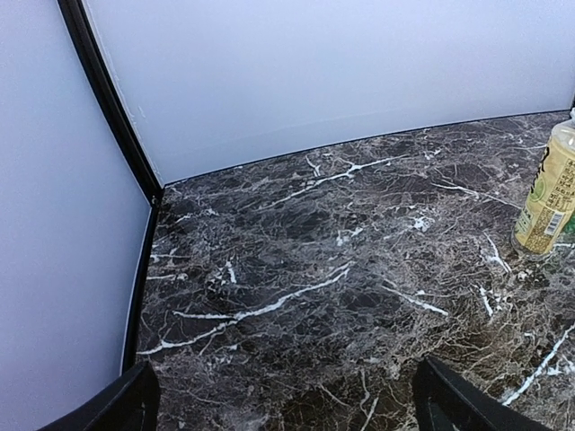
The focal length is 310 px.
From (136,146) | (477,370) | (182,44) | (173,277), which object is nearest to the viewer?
(477,370)

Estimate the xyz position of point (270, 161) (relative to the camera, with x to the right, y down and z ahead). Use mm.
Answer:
(-17, -104, 573)

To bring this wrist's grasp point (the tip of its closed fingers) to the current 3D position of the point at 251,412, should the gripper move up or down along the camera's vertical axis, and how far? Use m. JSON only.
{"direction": "down", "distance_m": 0.139}

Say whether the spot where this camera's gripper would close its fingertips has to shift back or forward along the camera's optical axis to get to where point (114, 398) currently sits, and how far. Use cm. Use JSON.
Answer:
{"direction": "back", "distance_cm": 2.7}

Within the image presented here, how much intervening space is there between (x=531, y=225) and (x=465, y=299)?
0.411 ft

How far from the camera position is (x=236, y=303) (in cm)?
36.1

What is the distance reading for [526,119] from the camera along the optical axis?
0.554 meters

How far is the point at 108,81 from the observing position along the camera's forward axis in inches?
17.49

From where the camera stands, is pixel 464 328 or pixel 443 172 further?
pixel 443 172

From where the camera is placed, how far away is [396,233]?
393mm

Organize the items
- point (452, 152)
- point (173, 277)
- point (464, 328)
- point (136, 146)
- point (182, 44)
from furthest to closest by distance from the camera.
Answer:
point (136, 146) > point (452, 152) > point (182, 44) > point (173, 277) > point (464, 328)

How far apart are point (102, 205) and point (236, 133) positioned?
27.9 cm

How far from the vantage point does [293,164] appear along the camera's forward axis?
550mm

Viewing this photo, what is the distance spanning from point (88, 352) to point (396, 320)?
1.179 feet

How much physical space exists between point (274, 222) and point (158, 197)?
0.959ft

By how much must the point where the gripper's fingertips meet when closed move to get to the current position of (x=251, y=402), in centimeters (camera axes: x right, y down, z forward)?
(-3.1, 13.2, 17.6)

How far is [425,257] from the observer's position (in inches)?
14.03

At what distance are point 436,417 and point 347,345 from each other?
234mm

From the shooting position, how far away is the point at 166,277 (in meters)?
0.411

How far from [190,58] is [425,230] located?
460mm

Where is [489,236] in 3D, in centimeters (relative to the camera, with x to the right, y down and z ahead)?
(28.5, 2.7, 35.4)

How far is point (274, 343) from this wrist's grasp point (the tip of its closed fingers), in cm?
23.7

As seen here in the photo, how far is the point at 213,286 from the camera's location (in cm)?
38.5

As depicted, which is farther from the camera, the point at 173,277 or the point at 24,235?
the point at 173,277

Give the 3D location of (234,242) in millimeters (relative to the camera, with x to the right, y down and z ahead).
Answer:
(-66, 38, 435)

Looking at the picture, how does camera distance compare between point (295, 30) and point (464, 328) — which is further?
point (295, 30)

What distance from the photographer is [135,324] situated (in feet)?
1.258
